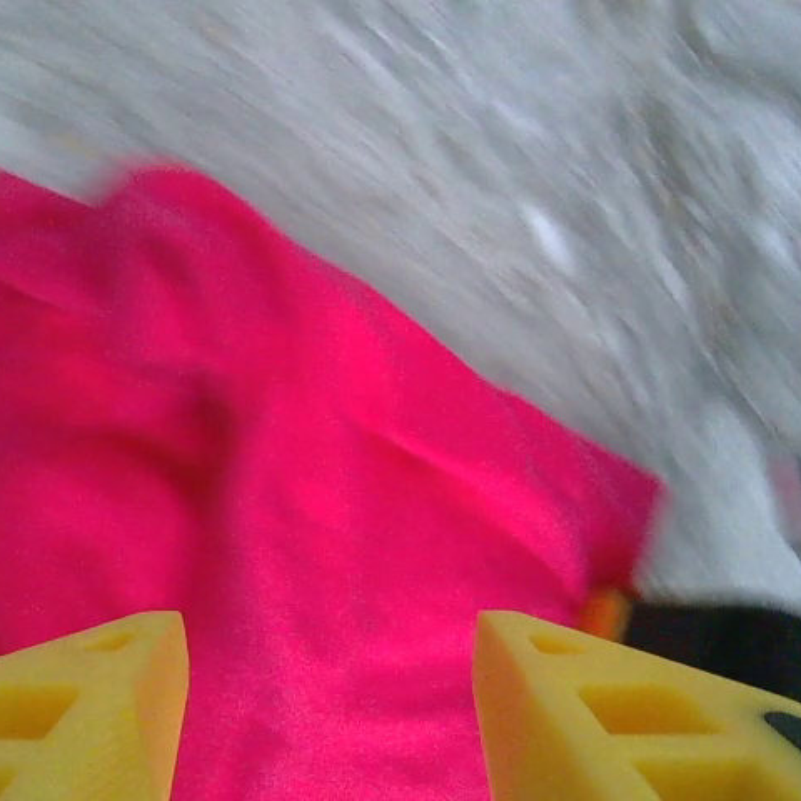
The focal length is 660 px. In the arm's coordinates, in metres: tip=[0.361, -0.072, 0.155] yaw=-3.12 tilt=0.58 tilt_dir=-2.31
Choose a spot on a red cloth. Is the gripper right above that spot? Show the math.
Red cloth: pixel (184, 418)
Where the gripper would land: (161, 494)
Offset right in the image ~ 0.009 m
Offset up in the image ~ 0.025 m
Image right, in the arm's axes = (cos(yaw), sin(yaw)) = (cos(-3.12), sin(-3.12)) = (-1.000, -0.022)
Image up, in the arm's axes = (-sin(yaw), cos(yaw)) = (0.022, -1.000)
Move = offset right * image right + offset up * image up = 0.009 * (-1.000, -0.022) + 0.025 * (0.022, -1.000) = (-0.008, -0.025) m
Goal = tip + move = (0.361, -0.072) + (-0.008, -0.025) = (0.353, -0.097) m
Length of the move = sqrt((-0.008)**2 + (-0.025)**2) = 0.026 m
Lined up (within 0.02 m)? 0.026 >= 0.02, so no
